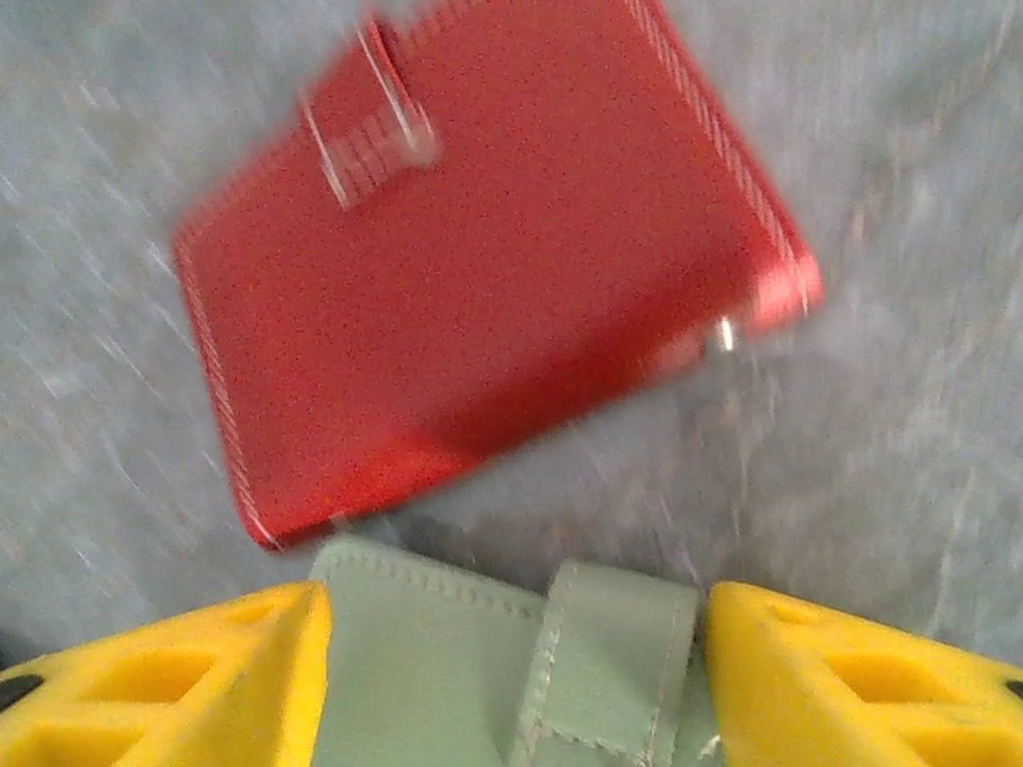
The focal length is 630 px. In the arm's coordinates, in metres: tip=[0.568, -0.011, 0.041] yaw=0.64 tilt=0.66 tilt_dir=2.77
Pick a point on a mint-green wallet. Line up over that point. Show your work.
Mint-green wallet: at (459, 670)
Where the gripper would land: (531, 606)
Gap right in the picture: about -0.011 m
Gap up in the picture: about -0.010 m
Picture right, in the arm's axes = (cos(yaw), sin(yaw)) = (cos(0.64), sin(0.64)) = (0.802, 0.597)
Picture up, in the arm's axes = (-sin(yaw), cos(yaw)) = (-0.597, 0.802)
Move = gap right * picture right + gap up * picture up = -0.011 * (0.802, 0.597) + (-0.010) * (-0.597, 0.802) = (-0.003, -0.015) m
New position = tip + move = (0.568, -0.011) + (-0.003, -0.015) = (0.565, -0.026) m
Distance to move = sqrt((-0.003)^2 + (-0.015)^2) = 0.015 m
Lined up before the move (within 0.02 m)? 0.015 < 0.02, so yes
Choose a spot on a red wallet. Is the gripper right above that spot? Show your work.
Red wallet: at (502, 222)
Where the gripper would land: (531, 606)
Gap right in the picture: about -0.002 m
Gap up in the picture: about 0.060 m
Picture right, in the arm's axes = (cos(yaw), sin(yaw)) = (cos(0.64), sin(0.64)) = (0.802, 0.597)
Picture up, in the arm's axes = (-sin(yaw), cos(yaw)) = (-0.597, 0.802)
Move = gap right * picture right + gap up * picture up = -0.002 * (0.802, 0.597) + 0.060 * (-0.597, 0.802) = (-0.037, 0.047) m
New position = tip + move = (0.568, -0.011) + (-0.037, 0.047) = (0.531, 0.036) m
Distance to move = sqrt((-0.037)^2 + 0.047^2) = 0.060 m
Lined up (within 0.02 m)? 0.060 >= 0.02, so no
